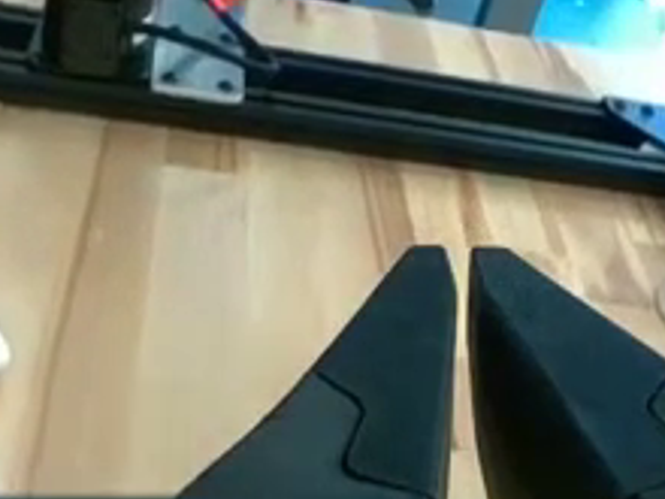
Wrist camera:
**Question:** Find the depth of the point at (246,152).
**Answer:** The depth of the point at (246,152) is 0.538 m.

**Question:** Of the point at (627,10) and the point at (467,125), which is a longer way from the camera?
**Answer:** Between the point at (627,10) and the point at (467,125), the greater distance from the camera belongs to the point at (627,10).

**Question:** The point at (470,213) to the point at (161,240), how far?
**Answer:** A string stretched from the point at (470,213) to the point at (161,240) would measure 0.172 m.

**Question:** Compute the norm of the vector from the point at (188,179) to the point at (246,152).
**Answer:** Straight-line distance, the point at (188,179) to the point at (246,152): 0.043 m.

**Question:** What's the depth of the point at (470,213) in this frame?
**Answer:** The point at (470,213) is at a depth of 0.542 m.

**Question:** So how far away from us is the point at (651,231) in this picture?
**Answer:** Along the camera's viewing axis, the point at (651,231) is 0.568 m out.

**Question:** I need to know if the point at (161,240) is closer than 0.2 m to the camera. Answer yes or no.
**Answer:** no

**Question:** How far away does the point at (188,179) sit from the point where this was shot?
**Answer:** In camera coordinates, the point at (188,179) has a depth of 0.509 m.

